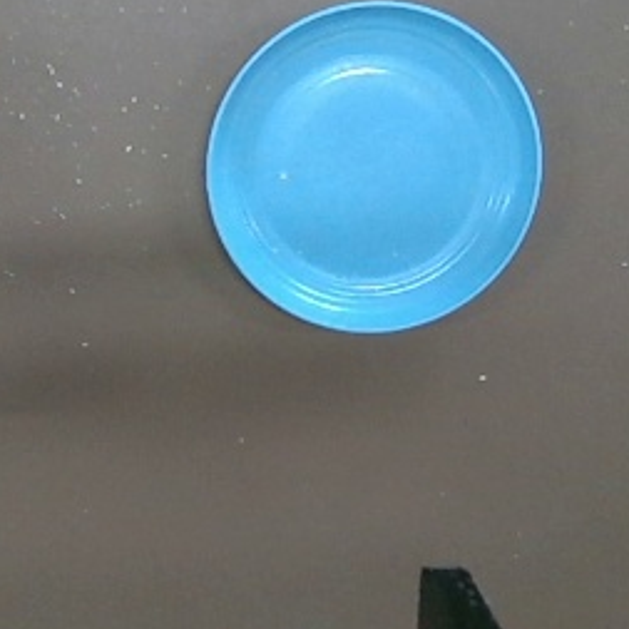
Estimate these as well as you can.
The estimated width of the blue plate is 0.195 metres.
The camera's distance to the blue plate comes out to 0.584 metres.
